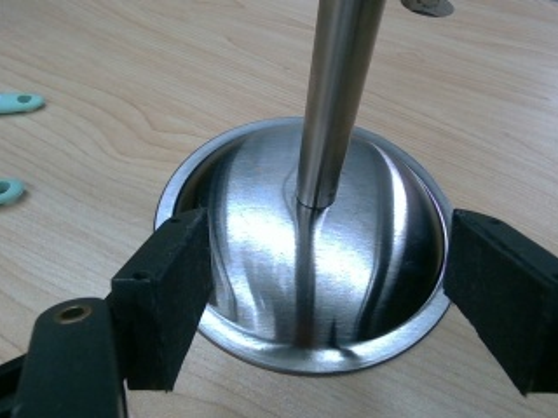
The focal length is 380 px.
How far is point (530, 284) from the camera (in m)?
0.070
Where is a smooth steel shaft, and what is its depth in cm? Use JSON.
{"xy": [333, 82], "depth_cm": 11.9}
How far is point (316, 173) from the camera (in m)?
0.153
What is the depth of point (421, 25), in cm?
31.9
